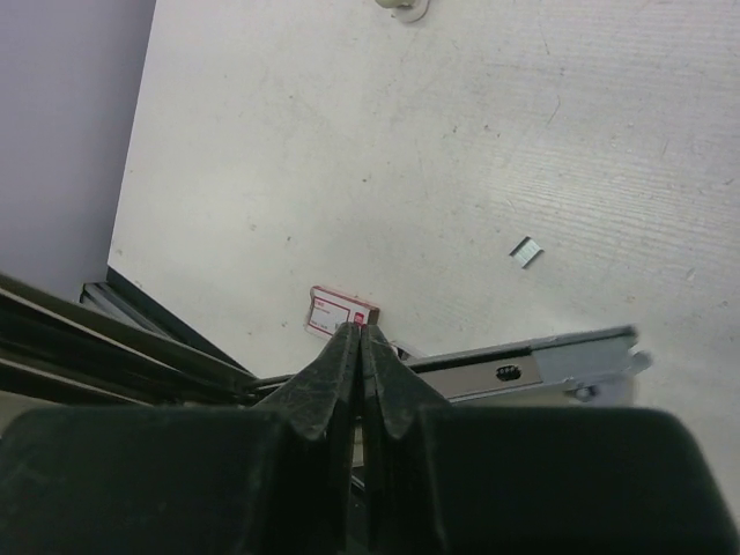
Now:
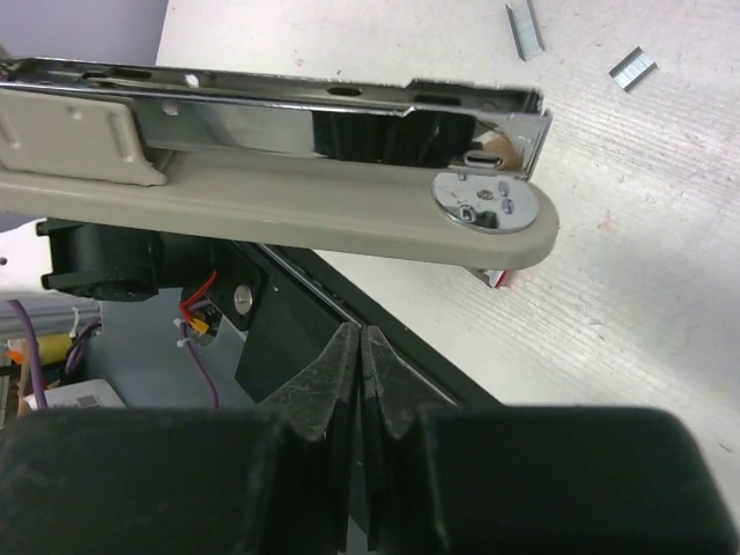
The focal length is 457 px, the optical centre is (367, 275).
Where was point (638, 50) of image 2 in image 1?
[527, 238]
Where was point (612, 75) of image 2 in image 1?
[512, 255]
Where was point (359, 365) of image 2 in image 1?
on the gripper
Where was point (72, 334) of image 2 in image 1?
hidden
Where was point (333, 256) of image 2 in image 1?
hidden
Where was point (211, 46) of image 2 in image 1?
[169, 208]
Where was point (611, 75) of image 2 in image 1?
[511, 256]
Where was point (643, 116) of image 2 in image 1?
[540, 289]
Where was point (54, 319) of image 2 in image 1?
hidden
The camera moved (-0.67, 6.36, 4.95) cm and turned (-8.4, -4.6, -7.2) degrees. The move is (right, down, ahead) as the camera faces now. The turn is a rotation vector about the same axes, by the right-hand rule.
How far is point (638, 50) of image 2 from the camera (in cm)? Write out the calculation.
In image 1: (527, 238)
Lens distortion: small
With the camera's turn undone = (527, 238) rotated by (8.4, 4.6, 7.2) degrees = (581, 191)
Disparity in y = 191 - 50 = 141 px
Pixels from centre = 191 - 275 = -84 px
Depth = (focal length * move down - pixels from centre * move ahead) / disparity = (457 * 6.36 - (-84) * 4.95) / 141 = (2906.52 - (-415.8)) / 141 = 3322.32 / 141 = 23.6 cm
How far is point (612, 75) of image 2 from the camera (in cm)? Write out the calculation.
In image 1: (512, 255)
Lens distortion: small
With the camera's turn undone = (512, 255) rotated by (8.4, 4.6, 7.2) degrees = (562, 207)
Disparity in y = 207 - 75 = 132 px
Pixels from centre = 207 - 275 = -68 px
Depth = (focal length * move down - pixels from centre * move ahead) / disparity = (457 * 6.36 - (-68) * 4.95) / 132 = (2906.52 - (-336.6)) / 132 = 3243.12 / 132 = 24.6 cm
